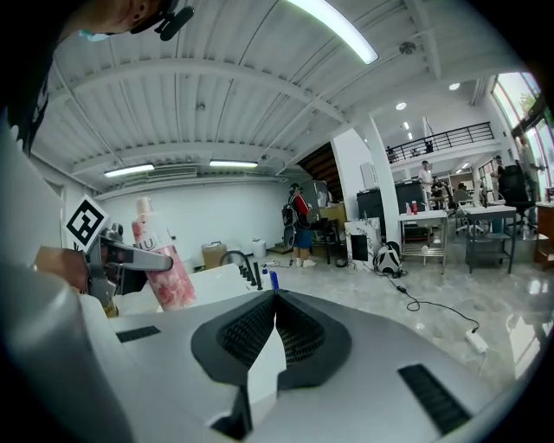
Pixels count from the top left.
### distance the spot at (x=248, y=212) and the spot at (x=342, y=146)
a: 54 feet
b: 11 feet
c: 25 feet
b: 11 feet

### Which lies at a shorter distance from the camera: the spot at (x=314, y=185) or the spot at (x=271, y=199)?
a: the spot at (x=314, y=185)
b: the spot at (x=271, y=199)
a: the spot at (x=314, y=185)

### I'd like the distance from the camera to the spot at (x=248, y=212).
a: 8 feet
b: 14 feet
b: 14 feet

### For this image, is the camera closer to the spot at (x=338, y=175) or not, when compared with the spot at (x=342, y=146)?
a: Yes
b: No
b: No

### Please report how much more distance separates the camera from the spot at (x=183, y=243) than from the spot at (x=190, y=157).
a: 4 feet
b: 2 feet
b: 2 feet

